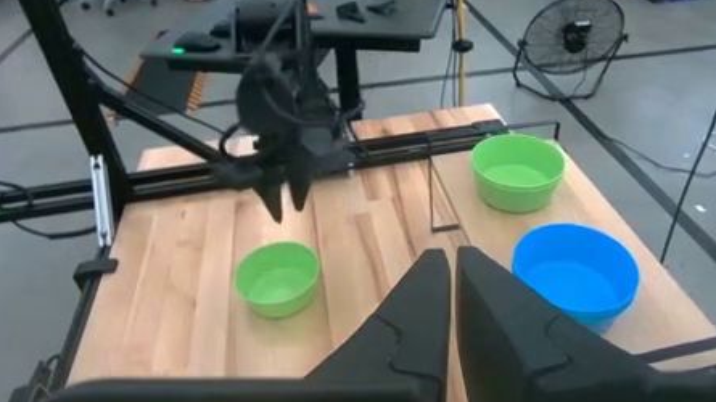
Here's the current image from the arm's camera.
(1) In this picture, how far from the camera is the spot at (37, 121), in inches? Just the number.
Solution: 117.7
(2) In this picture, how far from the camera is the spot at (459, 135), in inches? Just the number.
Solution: 41.1
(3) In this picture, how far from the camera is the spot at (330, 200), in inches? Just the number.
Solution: 36.7
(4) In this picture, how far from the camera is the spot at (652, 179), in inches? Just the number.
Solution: 85.8
